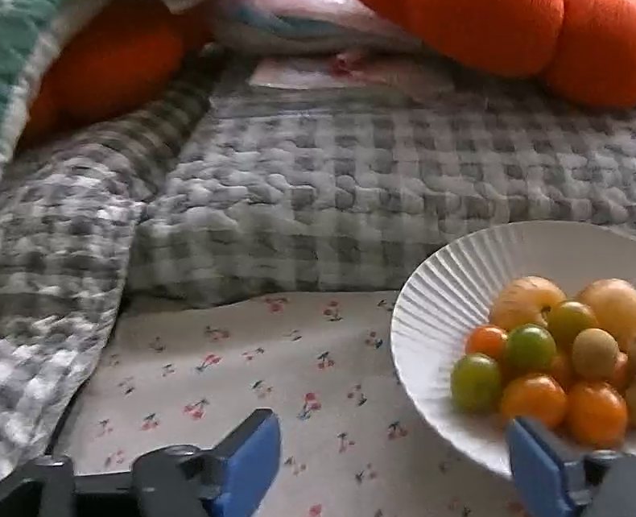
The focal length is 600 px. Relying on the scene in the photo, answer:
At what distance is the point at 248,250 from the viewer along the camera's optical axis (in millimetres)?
418

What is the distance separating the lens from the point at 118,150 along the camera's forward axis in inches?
19.90

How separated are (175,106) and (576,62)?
39.6cm

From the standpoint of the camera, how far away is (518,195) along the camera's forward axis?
1.329ft

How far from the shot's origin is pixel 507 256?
15.35 inches

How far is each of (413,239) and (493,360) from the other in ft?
0.426

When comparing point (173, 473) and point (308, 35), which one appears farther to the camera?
point (308, 35)

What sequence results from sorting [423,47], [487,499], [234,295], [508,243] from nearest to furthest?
[487,499]
[508,243]
[234,295]
[423,47]

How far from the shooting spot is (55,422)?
0.323 metres

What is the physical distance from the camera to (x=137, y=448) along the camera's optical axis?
1.122 feet

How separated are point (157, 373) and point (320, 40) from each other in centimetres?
36.9

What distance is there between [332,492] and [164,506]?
24.4 centimetres

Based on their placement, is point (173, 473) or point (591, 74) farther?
point (591, 74)

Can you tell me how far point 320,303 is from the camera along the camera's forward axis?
16.44 inches

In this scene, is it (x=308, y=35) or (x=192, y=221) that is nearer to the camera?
(x=192, y=221)

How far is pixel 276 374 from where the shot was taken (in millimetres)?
373

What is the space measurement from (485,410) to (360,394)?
0.285 ft

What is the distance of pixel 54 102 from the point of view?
527mm

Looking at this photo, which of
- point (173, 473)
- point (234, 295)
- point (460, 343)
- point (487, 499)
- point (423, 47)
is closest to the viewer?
point (173, 473)

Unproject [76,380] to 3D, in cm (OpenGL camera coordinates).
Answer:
(-15.0, -7.3, -34.5)

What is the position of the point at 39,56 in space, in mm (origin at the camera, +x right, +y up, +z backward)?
(-242, 172, -455)

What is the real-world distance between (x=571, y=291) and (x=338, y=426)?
0.179 meters

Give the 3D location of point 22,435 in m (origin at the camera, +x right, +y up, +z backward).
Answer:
(-0.175, -0.099, -0.308)
